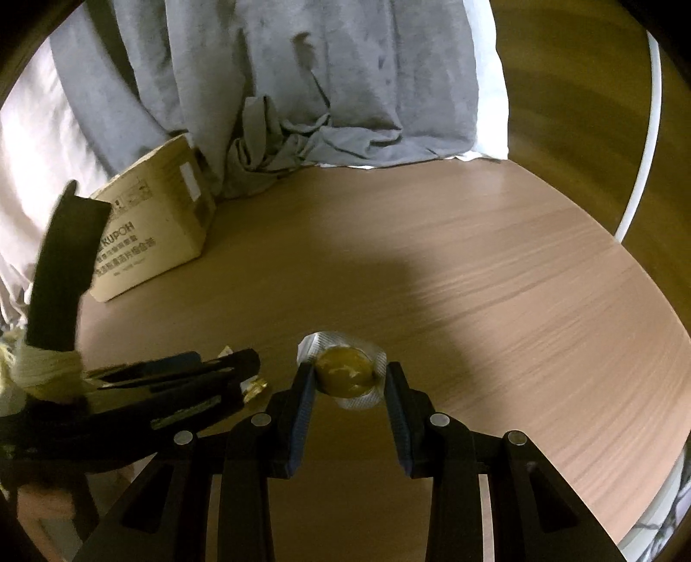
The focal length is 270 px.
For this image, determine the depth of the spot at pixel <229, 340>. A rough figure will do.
0.22 metres.
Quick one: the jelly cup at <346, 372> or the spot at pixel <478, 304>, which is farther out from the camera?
The spot at pixel <478, 304>.
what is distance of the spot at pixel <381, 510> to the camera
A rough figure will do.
0.12 metres.
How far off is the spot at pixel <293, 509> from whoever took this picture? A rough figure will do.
0.13 metres.
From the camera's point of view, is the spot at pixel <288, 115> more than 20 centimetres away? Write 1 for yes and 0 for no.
1
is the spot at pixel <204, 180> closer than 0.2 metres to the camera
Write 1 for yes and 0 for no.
0
